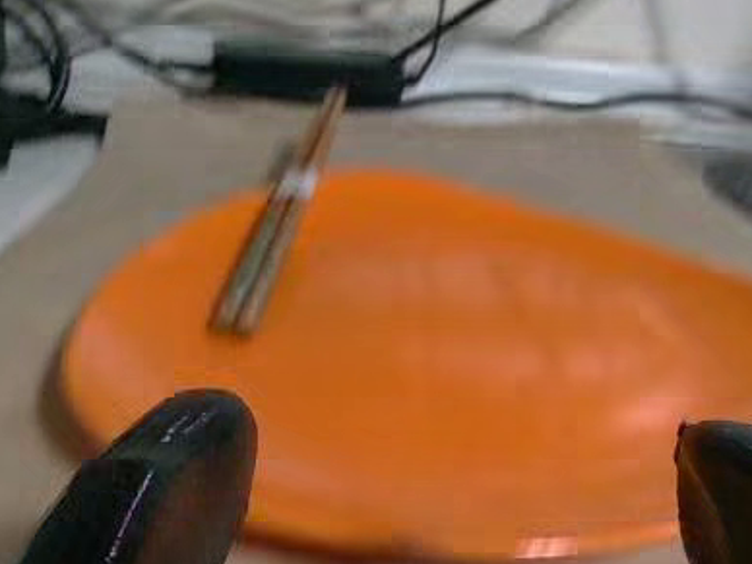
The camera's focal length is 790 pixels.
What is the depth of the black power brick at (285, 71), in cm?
55.3
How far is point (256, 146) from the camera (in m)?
0.424
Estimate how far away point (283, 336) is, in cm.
25.0
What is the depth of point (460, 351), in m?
0.250
